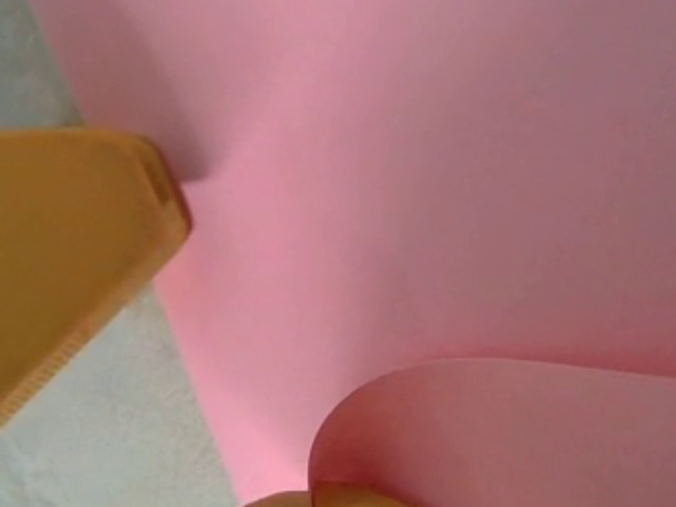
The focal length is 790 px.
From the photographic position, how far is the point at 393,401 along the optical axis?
0.281 feet

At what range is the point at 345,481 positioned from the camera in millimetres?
97

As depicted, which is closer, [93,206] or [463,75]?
[463,75]

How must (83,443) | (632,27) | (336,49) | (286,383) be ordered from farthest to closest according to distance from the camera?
(83,443), (286,383), (336,49), (632,27)

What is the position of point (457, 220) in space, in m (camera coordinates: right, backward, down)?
(0.010, -0.070, -0.003)

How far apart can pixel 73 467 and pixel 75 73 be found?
0.113 meters

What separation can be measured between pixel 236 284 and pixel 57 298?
2.6 centimetres

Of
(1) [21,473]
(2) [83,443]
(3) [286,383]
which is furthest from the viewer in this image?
(1) [21,473]

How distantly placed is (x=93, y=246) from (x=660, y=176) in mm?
58

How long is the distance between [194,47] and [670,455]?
0.064m

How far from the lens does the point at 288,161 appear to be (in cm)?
8.5

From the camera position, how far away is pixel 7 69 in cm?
12.9

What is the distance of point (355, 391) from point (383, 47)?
1.59 inches

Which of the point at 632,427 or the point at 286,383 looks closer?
the point at 632,427

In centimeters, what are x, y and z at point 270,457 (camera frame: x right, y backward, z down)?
(-1.0, -11.4, 2.9)

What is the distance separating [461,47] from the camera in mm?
63

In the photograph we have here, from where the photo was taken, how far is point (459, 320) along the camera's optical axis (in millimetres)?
75

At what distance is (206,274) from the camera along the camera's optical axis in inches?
4.22

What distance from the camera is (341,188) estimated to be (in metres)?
0.080

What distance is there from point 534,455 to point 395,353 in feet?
0.059

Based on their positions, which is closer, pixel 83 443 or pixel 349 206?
pixel 349 206

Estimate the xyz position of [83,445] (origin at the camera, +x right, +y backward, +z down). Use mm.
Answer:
(-57, -176, 43)

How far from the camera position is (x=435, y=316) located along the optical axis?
0.077m
